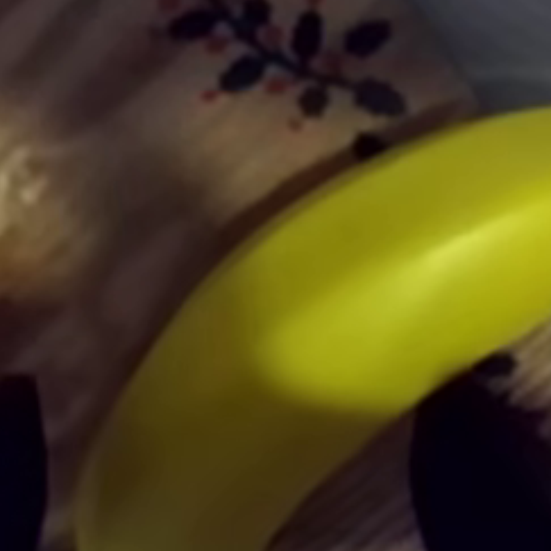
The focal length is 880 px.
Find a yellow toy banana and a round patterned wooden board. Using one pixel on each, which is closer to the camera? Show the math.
Yellow toy banana: pixel (443, 248), depth ≈ 12.0 cm
Round patterned wooden board: pixel (23, 26), depth ≈ 14.9 cm
Compare the depths: 12.0 < 14.9
Answer: yellow toy banana
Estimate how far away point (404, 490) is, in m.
0.17
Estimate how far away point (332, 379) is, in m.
0.13
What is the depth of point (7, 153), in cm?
15.9
